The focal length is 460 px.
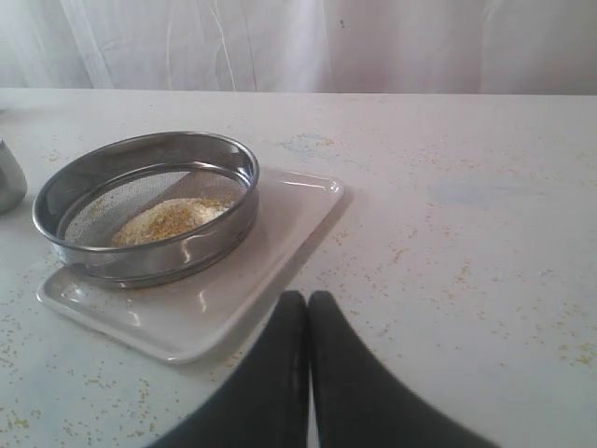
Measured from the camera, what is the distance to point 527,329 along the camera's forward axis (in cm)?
31.4

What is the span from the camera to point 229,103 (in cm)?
75.7

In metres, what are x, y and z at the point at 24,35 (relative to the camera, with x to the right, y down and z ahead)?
(-0.601, -0.375, 1.023)

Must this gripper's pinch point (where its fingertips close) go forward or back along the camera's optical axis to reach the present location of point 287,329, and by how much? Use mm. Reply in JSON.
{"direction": "back", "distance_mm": 25}

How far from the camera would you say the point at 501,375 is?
287 mm

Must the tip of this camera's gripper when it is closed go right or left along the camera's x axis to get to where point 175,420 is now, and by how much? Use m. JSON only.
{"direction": "left", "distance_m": 0.077}

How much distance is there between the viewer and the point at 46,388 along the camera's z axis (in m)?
0.319

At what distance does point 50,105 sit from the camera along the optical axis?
2.820ft

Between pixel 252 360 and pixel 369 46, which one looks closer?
pixel 252 360

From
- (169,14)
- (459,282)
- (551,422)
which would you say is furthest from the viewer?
(169,14)

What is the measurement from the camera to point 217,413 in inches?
2.69

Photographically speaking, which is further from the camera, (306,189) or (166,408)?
(306,189)

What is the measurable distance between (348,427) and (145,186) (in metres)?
0.505

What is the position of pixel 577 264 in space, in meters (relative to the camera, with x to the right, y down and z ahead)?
(0.217, 0.046, 0.359)

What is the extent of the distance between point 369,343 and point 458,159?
0.910 ft

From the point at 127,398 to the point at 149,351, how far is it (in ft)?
0.112

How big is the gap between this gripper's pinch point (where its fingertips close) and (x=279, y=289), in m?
0.256

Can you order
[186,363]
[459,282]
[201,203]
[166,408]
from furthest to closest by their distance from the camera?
[201,203], [459,282], [186,363], [166,408]

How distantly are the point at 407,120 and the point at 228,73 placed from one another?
1.320 feet

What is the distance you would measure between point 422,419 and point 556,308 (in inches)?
12.33

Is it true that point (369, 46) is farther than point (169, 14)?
No

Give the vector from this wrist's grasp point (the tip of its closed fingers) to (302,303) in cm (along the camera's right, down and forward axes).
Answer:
(0.0, -1.1, -1.2)

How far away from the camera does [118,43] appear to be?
0.940m

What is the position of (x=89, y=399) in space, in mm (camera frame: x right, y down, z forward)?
(-138, 128, 308)

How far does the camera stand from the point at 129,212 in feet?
1.607

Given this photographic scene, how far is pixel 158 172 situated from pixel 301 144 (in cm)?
18.2

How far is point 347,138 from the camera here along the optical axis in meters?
0.591
